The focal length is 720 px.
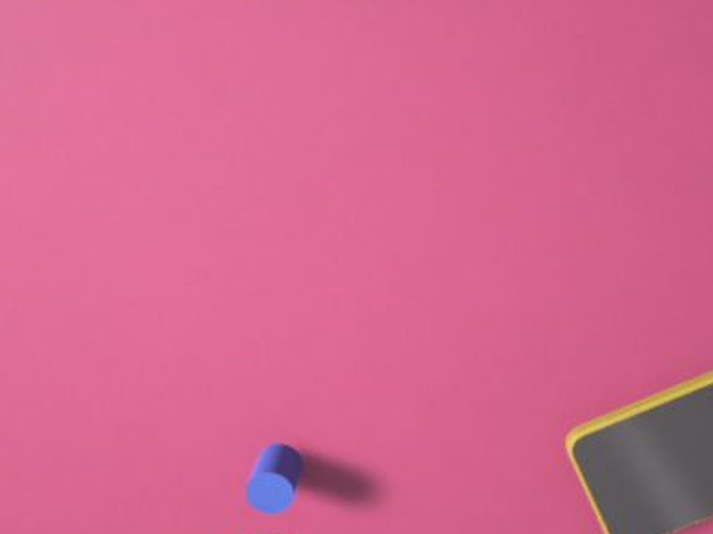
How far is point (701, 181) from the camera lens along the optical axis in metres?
0.282

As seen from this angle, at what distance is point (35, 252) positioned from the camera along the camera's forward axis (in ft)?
1.040

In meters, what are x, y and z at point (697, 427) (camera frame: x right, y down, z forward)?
(0.152, 0.071, 0.303)

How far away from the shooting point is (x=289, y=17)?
28.1 cm

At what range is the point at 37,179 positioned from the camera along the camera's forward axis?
308 millimetres

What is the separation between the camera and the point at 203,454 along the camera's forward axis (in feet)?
1.107

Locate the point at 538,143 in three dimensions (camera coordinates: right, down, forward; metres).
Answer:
(0.074, -0.050, 0.284)

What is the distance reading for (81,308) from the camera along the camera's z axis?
32.2 cm

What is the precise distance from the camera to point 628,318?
0.301 meters

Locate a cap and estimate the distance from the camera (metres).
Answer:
(274, 478), 0.309 metres

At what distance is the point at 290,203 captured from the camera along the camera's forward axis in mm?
301
